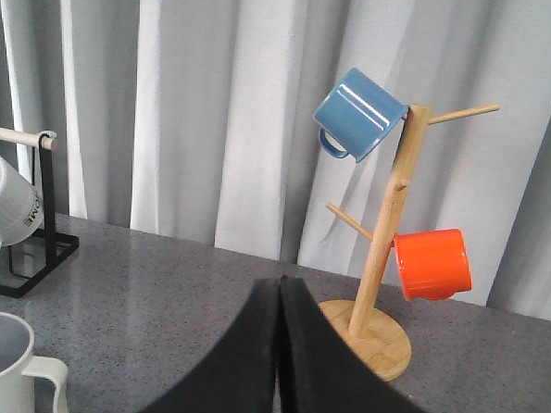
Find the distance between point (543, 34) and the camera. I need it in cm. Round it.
Roughly 51cm from the viewpoint.
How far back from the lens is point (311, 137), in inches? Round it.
It's roughly 25in from the lens.
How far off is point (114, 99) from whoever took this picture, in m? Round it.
Approximately 0.67m.
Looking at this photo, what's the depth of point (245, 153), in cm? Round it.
Approximately 64cm.
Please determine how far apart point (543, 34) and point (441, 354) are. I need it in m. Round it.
Straight line: 0.39m.
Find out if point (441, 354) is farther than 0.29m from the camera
Yep
